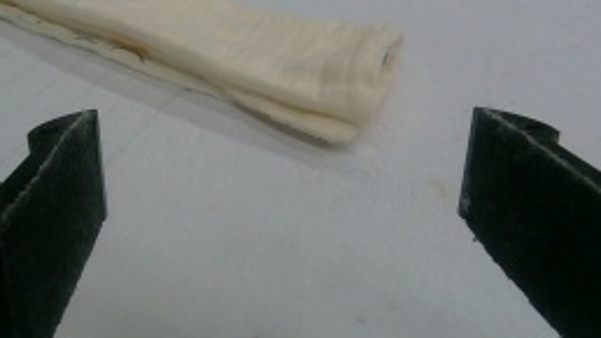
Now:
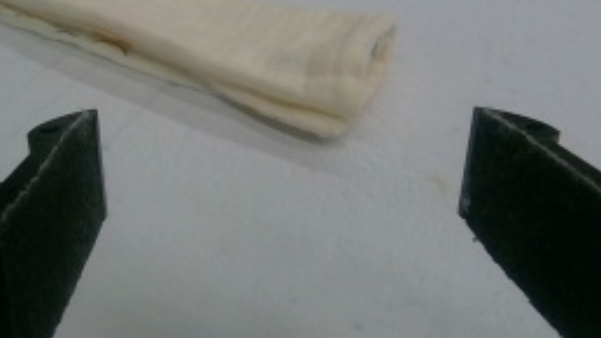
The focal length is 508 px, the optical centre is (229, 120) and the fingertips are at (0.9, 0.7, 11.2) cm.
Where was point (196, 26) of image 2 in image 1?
[214, 35]
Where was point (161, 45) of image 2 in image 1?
[181, 52]
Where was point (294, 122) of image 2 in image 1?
[305, 128]
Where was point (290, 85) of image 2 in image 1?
[305, 91]
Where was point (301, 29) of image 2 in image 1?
[314, 38]
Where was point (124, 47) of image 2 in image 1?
[141, 54]
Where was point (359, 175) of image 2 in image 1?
[365, 180]
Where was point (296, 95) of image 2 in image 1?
[311, 101]
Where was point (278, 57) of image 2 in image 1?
[293, 65]
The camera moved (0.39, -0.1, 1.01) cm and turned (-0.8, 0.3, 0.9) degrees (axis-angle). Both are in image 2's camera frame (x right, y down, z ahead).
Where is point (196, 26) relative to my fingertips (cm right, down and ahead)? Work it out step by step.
In image 1: (214, 35)
Lens distortion: small, but the parallax is too slight for a reliable depth
Estimated depth: about 24.8 cm
Right of the camera = (x - centre x) * depth / focal length = (196 - 229) * 24.8 / 508 = -1.6 cm
Down from the camera = (y - centre y) * depth / focal length = (26 - 120) * 24.8 / 508 = -4.6 cm
Offset = (right, down, depth) - fingertips = (-1.6, -4.6, 24.8) - (0.9, 0.7, 11.2) = (-2.5, -5.3, 13.6) cm
Between the fingers? no
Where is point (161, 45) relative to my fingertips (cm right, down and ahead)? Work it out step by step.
In image 1: (181, 52)
Lens distortion: small, but the parallax is too slight for a reliable depth
Estimated depth: about 23.1 cm
Right of the camera = (x - centre x) * depth / focal length = (161 - 229) * 23.1 / 508 = -3.1 cm
Down from the camera = (y - centre y) * depth / focal length = (45 - 120) * 23.1 / 508 = -3.4 cm
Offset = (right, down, depth) - fingertips = (-3.1, -3.4, 23.1) - (0.9, 0.7, 11.2) = (-4.0, -4.1, 11.9) cm
Between the fingers? no
